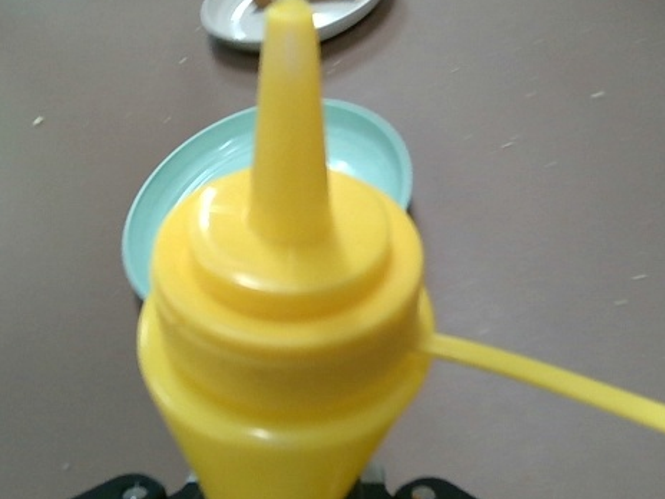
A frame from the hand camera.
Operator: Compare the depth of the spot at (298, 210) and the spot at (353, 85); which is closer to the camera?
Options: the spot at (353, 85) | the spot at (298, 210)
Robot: the spot at (298, 210)
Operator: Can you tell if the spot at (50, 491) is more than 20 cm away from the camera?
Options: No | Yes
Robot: Yes
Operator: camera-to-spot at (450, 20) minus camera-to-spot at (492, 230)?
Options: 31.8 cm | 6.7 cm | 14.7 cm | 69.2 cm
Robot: 14.7 cm
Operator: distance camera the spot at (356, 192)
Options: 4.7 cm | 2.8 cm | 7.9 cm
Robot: 7.9 cm
